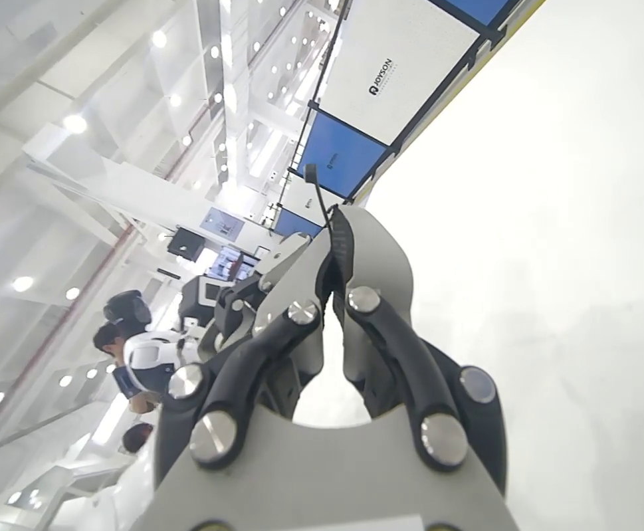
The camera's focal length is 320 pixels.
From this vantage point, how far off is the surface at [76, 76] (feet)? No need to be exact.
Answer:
Around 17 feet
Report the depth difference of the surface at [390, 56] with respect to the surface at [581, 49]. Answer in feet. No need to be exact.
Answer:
Around 7 feet
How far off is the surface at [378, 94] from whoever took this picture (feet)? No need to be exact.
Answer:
Around 8 feet
